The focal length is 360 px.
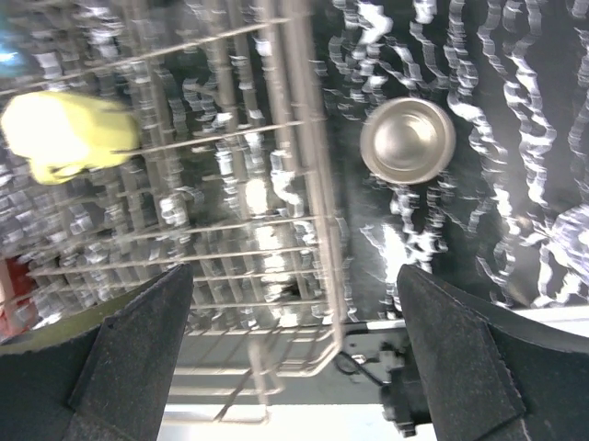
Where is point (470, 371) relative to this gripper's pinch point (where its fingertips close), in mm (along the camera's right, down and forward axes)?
(44, 17, -62)

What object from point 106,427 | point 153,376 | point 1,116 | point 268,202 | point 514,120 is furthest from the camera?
point 1,116

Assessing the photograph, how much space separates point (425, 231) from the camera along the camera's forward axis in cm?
42.0

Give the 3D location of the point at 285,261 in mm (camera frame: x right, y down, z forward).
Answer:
(-16, 48, 472)

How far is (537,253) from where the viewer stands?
0.395 metres

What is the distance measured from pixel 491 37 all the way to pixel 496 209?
179 millimetres

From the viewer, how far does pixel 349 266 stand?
45.2cm

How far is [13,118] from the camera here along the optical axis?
1.130 feet

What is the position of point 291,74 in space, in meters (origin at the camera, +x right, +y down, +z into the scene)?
(-0.008, -0.176, 0.422)

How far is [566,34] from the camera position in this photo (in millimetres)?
349

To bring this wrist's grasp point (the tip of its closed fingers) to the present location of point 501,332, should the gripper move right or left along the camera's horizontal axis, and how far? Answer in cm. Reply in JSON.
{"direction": "right", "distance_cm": 4.5}

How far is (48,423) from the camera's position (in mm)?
66

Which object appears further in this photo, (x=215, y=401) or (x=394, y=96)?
(x=215, y=401)

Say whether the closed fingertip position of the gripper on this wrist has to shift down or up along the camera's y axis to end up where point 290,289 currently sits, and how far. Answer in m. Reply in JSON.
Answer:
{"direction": "down", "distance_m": 0.068}

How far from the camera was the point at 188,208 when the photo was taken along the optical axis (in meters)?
0.492

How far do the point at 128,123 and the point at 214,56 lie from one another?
5.22 inches

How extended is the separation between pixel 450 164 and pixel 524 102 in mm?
93

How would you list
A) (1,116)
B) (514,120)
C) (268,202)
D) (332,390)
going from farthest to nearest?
(1,116) > (332,390) > (268,202) > (514,120)

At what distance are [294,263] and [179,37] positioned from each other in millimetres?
319

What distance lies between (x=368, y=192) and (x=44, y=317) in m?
0.578

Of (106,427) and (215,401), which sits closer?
(106,427)

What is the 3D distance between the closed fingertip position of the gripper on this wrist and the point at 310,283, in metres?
0.326

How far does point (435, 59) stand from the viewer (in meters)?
0.381

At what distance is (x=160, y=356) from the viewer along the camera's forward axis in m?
0.114

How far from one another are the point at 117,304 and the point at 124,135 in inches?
14.65

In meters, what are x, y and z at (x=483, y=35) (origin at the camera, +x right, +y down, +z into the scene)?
(0.190, -0.194, 0.365)

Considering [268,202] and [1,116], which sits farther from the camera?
[1,116]
